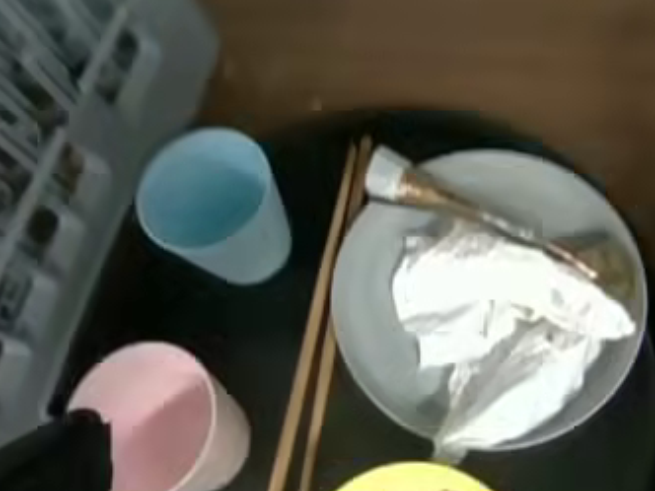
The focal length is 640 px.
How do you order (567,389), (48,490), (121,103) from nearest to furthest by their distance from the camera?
(48,490) < (567,389) < (121,103)

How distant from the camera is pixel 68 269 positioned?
1.329ft

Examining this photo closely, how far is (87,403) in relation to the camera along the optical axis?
342 mm

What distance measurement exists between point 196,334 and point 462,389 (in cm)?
17.4

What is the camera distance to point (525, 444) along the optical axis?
35.0 cm

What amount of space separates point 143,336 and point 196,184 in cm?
11.2

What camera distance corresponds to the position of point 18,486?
0.080 m

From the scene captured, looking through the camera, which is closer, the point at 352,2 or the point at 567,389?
the point at 567,389

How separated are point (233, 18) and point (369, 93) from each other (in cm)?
14.9

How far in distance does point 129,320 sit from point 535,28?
1.183 ft

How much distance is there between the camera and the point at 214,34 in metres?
0.522

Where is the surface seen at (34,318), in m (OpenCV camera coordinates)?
(-0.164, 0.041, 0.388)

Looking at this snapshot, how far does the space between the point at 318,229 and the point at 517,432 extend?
182mm

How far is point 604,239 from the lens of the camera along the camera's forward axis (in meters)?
0.381

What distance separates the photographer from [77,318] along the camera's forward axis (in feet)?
1.358

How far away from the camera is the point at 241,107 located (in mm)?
502

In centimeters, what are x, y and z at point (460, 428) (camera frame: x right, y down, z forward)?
(7.7, 10.4, 36.3)

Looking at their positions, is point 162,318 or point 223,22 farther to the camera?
point 223,22

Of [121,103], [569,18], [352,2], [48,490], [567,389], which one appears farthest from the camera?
[352,2]

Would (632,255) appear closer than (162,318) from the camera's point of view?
Yes

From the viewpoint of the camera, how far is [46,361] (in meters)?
0.395

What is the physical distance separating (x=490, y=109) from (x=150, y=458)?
0.313 meters

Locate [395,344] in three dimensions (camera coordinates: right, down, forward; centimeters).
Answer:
(4.2, 6.0, 39.2)
